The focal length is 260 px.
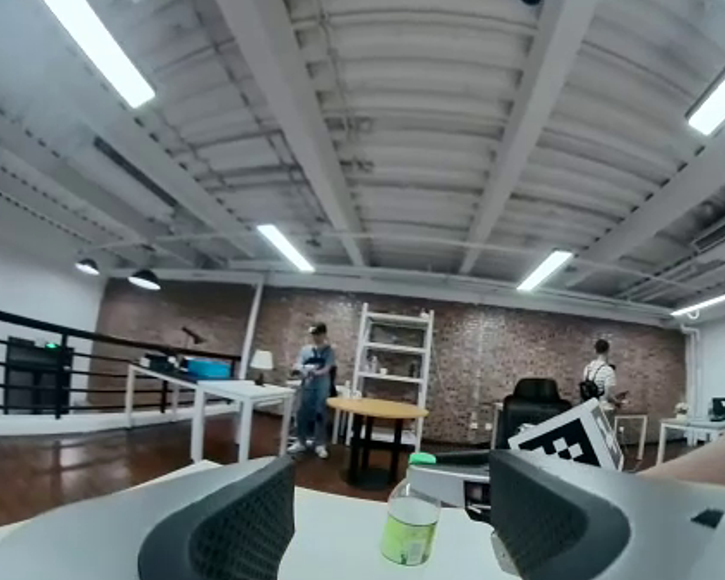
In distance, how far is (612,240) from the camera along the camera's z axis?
95.27 inches

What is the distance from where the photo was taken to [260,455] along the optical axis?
248.2cm

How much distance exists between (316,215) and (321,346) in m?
1.806

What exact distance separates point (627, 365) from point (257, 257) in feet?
24.098

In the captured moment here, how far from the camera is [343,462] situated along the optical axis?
261.7cm

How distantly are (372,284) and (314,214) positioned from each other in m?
1.663

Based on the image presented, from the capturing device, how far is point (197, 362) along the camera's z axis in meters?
2.723

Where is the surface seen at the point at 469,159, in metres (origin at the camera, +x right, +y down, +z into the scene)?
(0.955, -1.249, 2.224)

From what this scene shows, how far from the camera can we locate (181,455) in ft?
6.768

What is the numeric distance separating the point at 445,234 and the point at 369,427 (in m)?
2.716

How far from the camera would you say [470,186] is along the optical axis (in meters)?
2.562

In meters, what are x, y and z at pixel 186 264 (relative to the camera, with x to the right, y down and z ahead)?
(-3.919, -0.656, 5.435)

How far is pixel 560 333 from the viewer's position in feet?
12.605

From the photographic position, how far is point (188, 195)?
304.8 centimetres

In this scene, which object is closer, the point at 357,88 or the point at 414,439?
the point at 357,88

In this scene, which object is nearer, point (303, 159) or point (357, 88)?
point (357, 88)

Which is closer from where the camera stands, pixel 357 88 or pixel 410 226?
pixel 357 88
